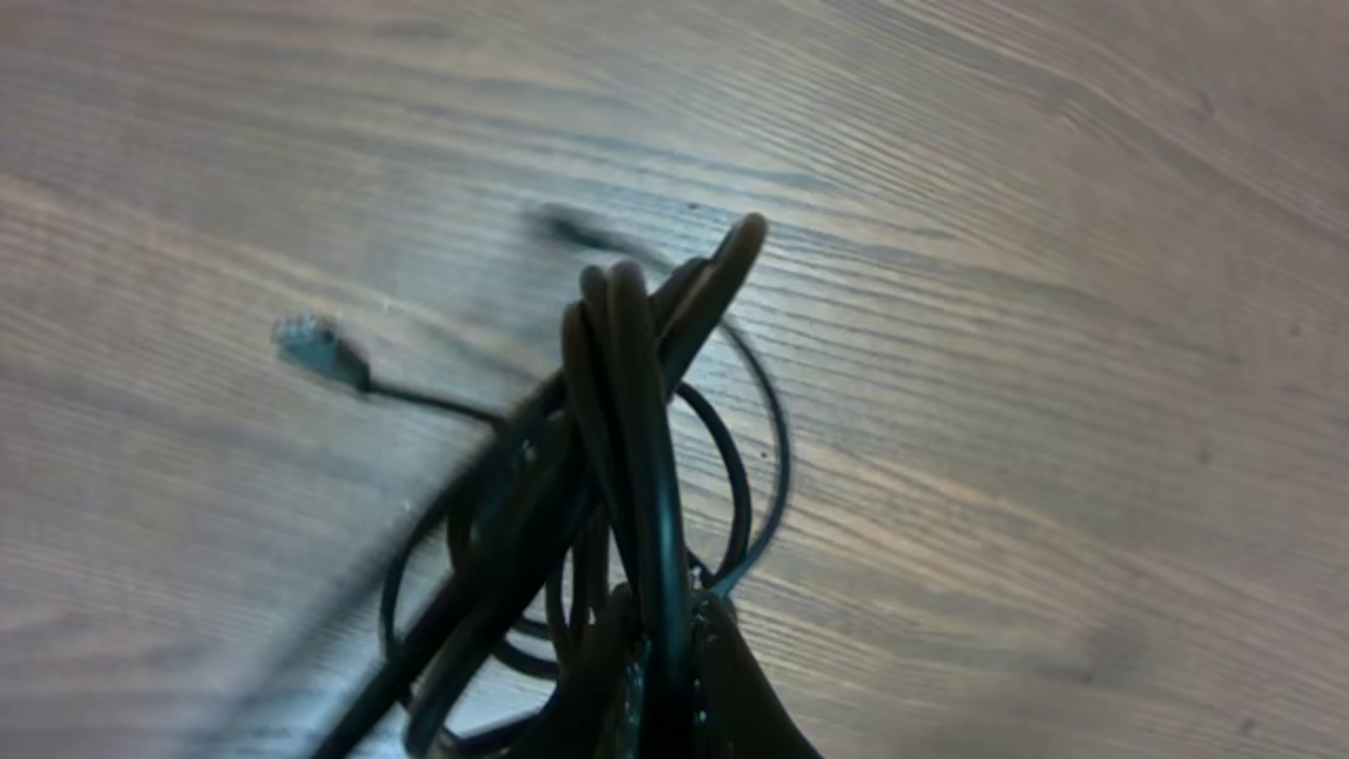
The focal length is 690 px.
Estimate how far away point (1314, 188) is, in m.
0.389
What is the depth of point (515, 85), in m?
0.304
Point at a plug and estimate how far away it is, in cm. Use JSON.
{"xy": [317, 348], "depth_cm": 29.1}
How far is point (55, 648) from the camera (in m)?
0.274
